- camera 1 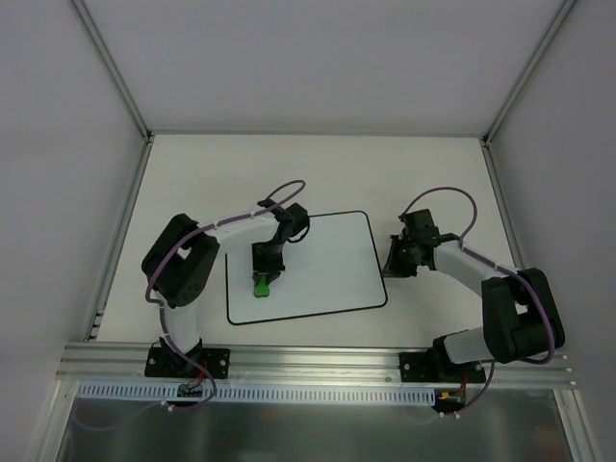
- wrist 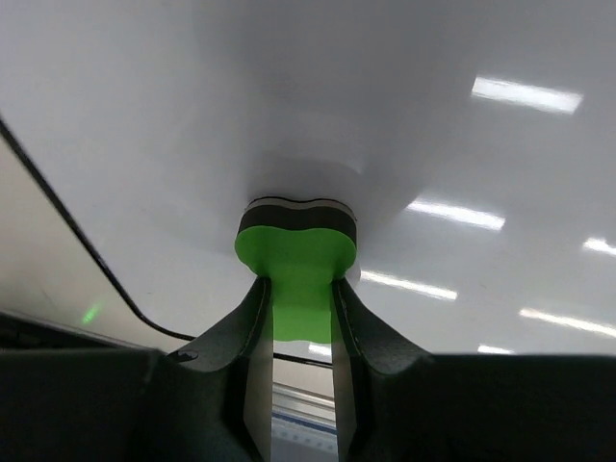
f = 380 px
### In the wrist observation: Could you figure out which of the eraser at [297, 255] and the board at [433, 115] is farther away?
It would be the eraser.

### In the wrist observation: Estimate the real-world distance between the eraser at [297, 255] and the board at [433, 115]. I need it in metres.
Close to 0.064 metres.

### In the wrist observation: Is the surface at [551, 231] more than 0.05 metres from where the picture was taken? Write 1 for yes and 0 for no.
1

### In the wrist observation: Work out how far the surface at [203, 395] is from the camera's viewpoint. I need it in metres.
Estimated at 0.048 metres.

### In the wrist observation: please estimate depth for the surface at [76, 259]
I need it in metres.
Close to 0.206 metres.

